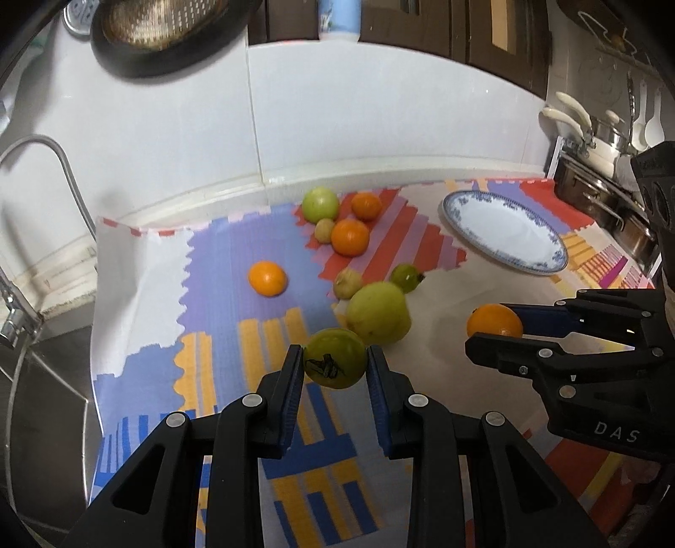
<question>How wide is the green fruit at x=333, y=354, for grasping purposes in inches?</question>
<answer>1.1 inches.</answer>
<question>Work out how far the blue-and-white plate is from the camera's viewpoint. Give it in inches.</question>
<answer>12.6 inches.</answer>
